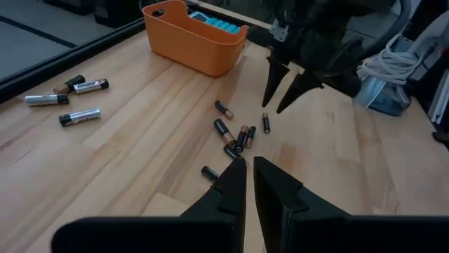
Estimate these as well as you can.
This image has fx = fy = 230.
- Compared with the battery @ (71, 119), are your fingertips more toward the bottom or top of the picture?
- The fingertips are closer to the bottom edge than the battery @ (71, 119).
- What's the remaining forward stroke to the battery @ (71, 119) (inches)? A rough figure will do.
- Approx. 8 in.
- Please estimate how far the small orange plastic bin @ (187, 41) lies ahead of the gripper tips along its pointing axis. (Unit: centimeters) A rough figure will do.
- That'd be 36 cm.
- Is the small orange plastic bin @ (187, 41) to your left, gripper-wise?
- yes
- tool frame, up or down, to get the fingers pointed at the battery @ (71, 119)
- Go down.
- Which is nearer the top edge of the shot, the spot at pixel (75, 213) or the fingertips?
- The fingertips are closer to the top edge than the spot at pixel (75, 213).
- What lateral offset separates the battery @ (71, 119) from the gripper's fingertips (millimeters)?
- Something like 218 mm to the left.
